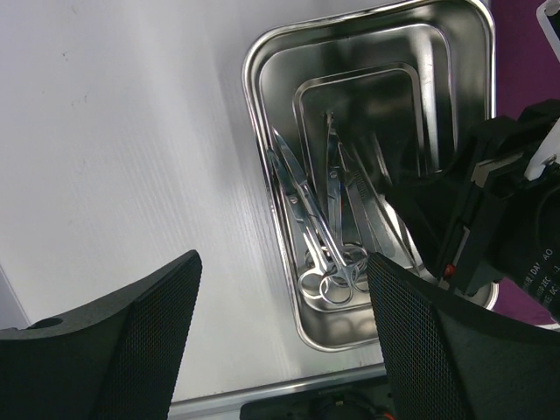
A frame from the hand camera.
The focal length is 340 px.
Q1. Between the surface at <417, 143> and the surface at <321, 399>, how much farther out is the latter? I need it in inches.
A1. 2.4

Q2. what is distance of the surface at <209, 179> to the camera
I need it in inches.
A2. 10.9

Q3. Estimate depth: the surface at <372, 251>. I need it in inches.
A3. 11.6

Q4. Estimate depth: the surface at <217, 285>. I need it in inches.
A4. 12.0

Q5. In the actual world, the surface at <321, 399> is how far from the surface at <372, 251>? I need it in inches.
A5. 6.2

